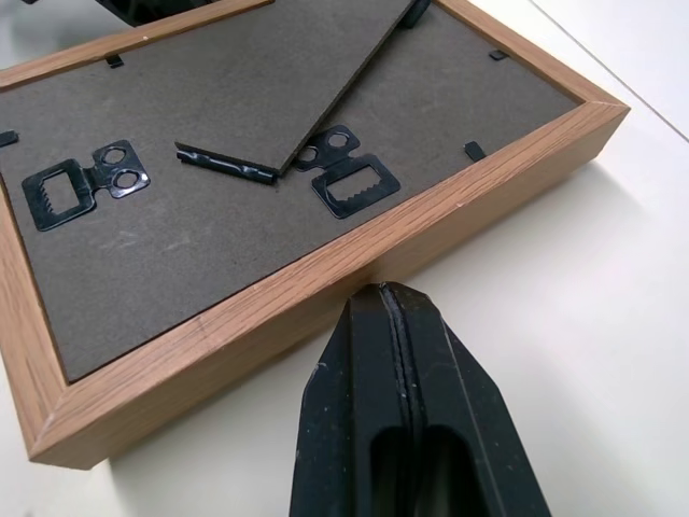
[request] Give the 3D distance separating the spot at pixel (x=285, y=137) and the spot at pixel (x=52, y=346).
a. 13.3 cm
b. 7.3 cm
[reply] b
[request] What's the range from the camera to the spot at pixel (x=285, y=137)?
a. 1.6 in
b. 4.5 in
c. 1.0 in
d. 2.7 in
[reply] b
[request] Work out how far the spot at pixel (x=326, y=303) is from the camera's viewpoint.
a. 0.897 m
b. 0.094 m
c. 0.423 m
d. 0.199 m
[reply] b
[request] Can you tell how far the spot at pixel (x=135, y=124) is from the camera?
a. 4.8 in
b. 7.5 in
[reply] a
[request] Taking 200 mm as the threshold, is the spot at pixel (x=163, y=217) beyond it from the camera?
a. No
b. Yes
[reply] a
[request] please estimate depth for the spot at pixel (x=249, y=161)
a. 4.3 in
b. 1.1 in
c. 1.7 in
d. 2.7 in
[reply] a
